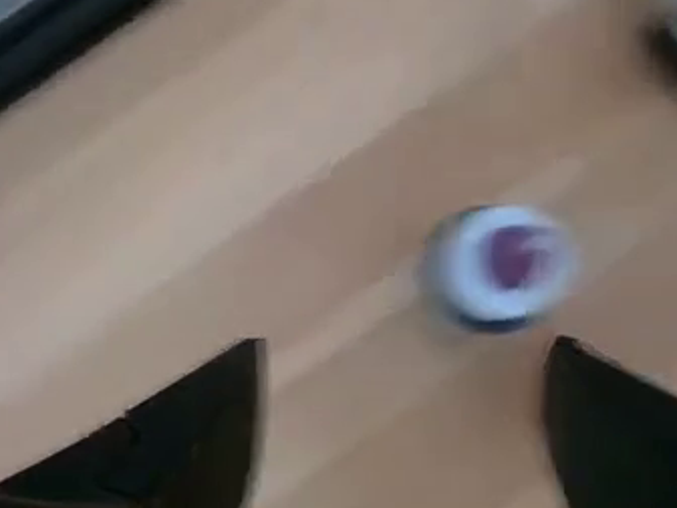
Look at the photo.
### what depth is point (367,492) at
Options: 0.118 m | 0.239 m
0.239 m

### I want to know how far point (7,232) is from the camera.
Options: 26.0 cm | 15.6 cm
26.0 cm

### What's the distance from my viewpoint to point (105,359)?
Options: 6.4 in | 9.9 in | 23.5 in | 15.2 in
9.9 in

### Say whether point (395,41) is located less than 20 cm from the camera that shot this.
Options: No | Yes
No

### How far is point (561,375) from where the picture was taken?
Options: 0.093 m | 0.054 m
0.093 m

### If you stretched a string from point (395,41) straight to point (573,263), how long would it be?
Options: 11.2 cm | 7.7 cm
11.2 cm

